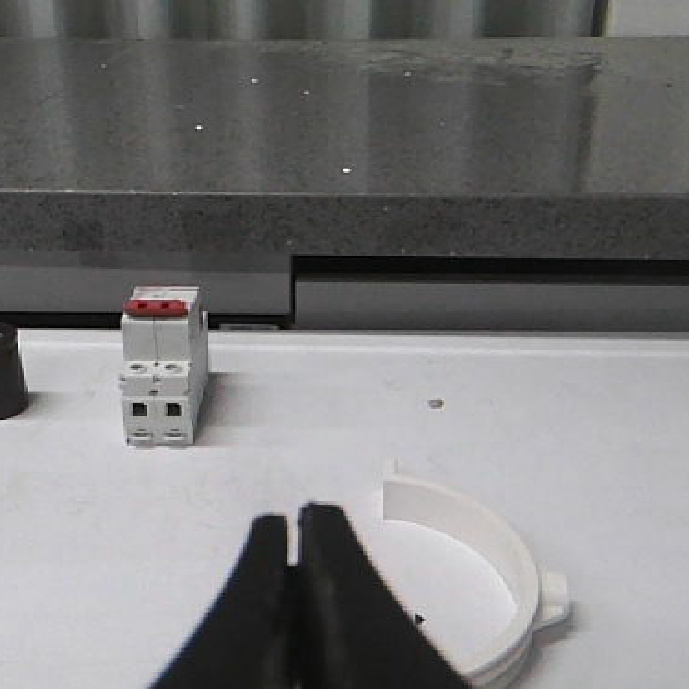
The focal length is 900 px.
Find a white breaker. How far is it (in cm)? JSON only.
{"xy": [164, 325], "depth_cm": 46.2}
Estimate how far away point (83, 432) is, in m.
0.488
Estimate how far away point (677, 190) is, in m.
0.538
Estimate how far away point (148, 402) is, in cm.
46.4
